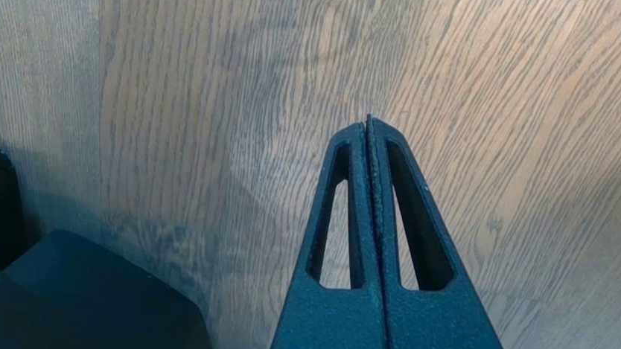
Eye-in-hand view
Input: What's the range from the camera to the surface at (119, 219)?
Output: 50.0 cm
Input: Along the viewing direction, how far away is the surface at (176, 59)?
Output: 40.8 cm
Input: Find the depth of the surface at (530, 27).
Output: 36.6 cm
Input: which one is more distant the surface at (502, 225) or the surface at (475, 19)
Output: The surface at (502, 225)
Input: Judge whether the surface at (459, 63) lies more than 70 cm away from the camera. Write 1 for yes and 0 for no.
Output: 0
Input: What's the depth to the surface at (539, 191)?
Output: 44.1 cm
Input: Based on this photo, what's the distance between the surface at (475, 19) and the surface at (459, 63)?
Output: 3.7 cm
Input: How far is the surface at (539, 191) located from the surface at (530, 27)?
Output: 15.7 cm
